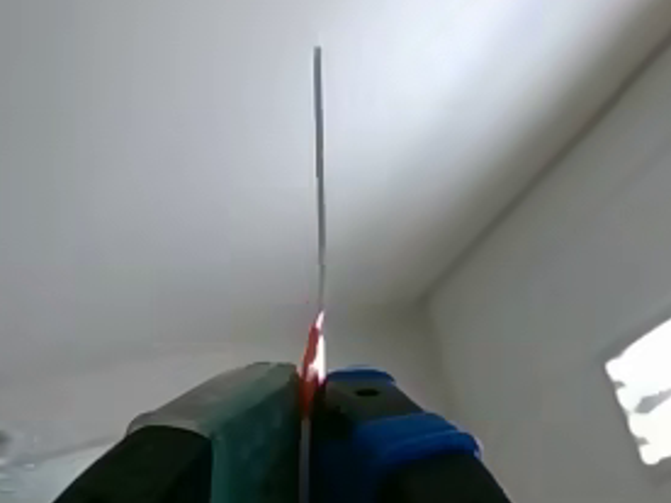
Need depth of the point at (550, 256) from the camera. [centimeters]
Around 229.2 cm.
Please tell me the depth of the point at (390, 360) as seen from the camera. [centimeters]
Around 283.5 cm.
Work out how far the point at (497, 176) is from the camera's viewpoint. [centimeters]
Around 222.4 cm.
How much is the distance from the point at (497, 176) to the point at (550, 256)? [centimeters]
Around 24.4 cm.
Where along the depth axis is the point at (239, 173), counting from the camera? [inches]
Around 74.2 in.
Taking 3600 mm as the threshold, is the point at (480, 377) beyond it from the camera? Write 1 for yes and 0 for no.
0
